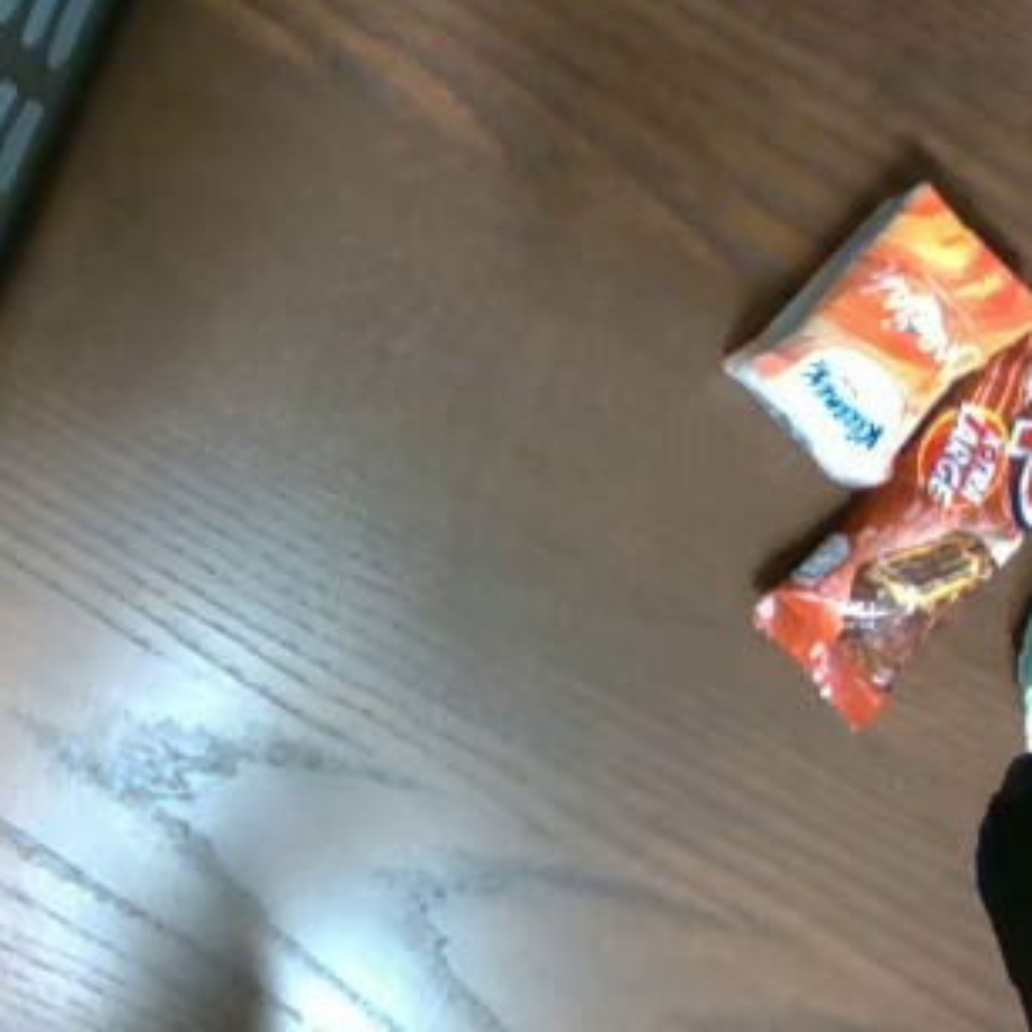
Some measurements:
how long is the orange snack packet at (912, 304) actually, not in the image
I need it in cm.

7.4

